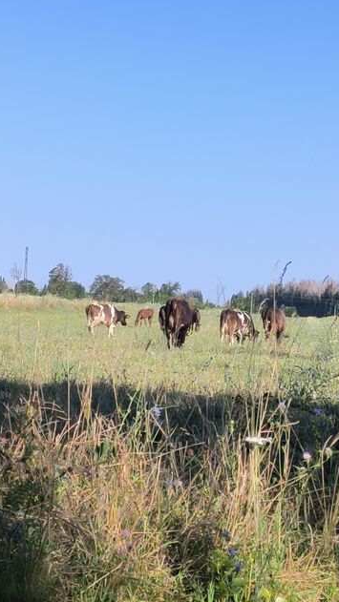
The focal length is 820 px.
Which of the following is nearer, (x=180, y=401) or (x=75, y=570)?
(x=75, y=570)

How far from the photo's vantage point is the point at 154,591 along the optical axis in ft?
13.2

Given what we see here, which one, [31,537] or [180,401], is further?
[180,401]

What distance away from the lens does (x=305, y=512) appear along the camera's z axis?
468 centimetres

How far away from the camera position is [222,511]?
447cm

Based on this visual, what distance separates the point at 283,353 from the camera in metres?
7.20

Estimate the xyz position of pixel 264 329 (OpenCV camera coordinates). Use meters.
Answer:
(0.68, 0.20, 5.84)

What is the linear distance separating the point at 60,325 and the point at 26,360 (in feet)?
69.1

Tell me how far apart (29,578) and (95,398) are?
4435 mm

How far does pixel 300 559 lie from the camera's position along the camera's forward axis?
4.20 metres

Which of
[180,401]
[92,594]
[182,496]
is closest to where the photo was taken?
[92,594]

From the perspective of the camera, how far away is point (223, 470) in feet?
16.1

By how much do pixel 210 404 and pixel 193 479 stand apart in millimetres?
2514

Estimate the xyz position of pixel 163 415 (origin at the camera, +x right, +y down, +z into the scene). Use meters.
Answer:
(-0.05, 0.97, 6.93)

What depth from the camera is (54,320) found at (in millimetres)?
37699

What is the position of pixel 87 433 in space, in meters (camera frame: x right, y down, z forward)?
(-0.53, 0.86, 5.30)

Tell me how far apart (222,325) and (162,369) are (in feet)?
47.7

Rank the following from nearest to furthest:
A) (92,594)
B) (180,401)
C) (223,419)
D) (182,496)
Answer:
1. (92,594)
2. (182,496)
3. (223,419)
4. (180,401)

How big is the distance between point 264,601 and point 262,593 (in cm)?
5

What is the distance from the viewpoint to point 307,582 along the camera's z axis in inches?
162

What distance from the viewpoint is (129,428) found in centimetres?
543

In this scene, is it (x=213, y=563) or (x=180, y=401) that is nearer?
(x=213, y=563)

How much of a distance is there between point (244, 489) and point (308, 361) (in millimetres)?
7145
